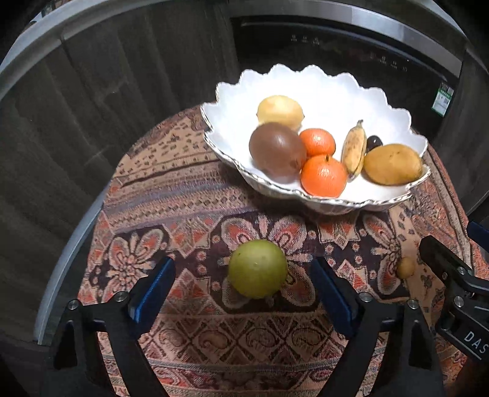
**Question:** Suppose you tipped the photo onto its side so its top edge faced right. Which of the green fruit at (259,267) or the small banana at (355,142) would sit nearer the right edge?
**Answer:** the small banana

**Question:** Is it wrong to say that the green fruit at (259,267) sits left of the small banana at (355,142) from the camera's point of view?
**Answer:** no

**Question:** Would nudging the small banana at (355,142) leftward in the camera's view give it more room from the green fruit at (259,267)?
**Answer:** no

